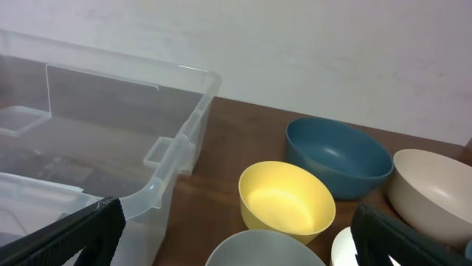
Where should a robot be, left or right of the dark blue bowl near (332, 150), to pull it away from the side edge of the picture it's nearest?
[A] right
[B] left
[B]
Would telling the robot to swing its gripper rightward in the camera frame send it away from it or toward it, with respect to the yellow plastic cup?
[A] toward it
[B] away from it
[A]
